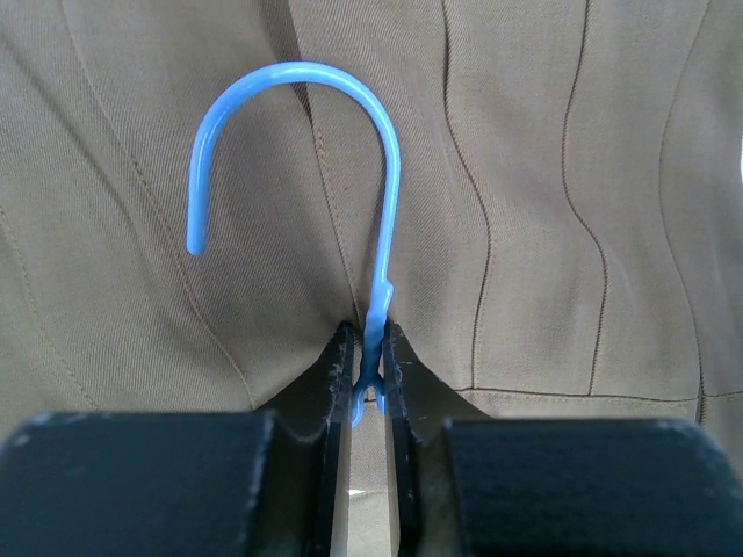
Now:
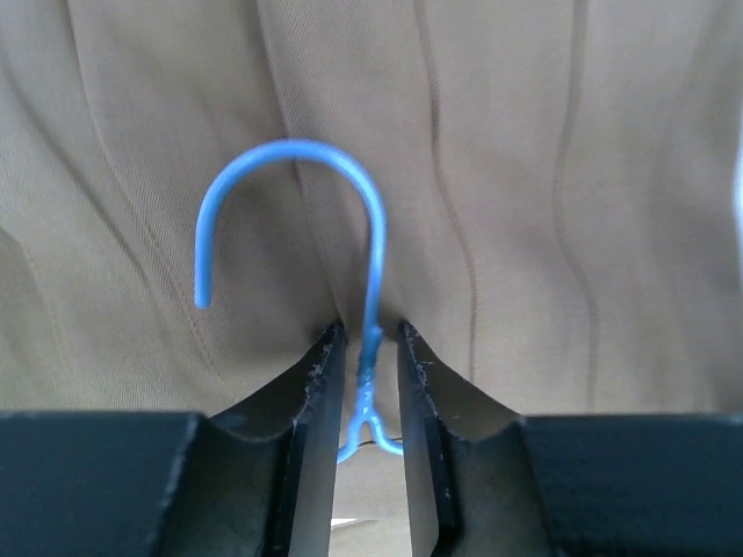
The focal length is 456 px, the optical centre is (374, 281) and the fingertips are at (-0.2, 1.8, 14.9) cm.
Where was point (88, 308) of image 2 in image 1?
[64, 256]
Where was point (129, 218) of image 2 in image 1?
[113, 152]
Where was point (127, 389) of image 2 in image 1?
[107, 346]
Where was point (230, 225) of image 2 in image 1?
[231, 162]
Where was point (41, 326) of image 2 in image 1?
[8, 278]
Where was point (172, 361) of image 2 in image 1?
[159, 313]
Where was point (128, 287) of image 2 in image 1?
[110, 232]
